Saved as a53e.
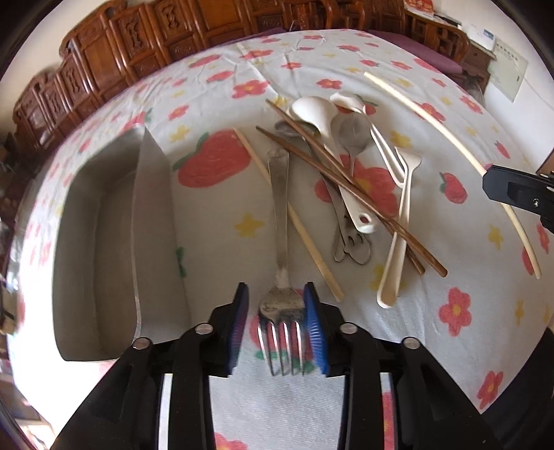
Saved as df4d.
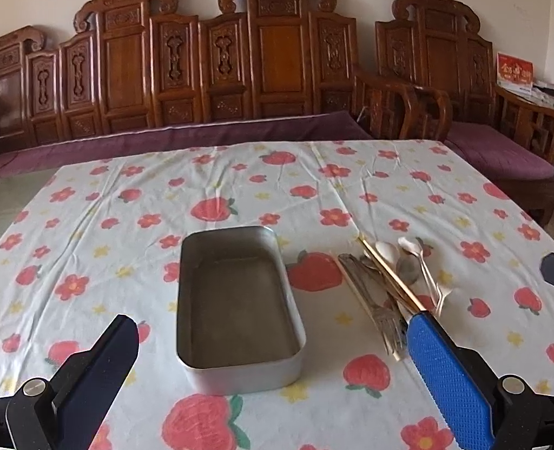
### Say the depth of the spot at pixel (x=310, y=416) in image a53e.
9.7 cm

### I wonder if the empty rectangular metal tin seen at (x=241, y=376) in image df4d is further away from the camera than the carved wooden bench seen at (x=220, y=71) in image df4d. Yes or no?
no

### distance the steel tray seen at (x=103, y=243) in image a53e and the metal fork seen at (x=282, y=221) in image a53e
19.2 cm

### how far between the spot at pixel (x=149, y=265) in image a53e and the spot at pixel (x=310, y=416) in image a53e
13.7 cm

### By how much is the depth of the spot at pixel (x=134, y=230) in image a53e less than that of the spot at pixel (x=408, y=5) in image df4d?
114.1 cm

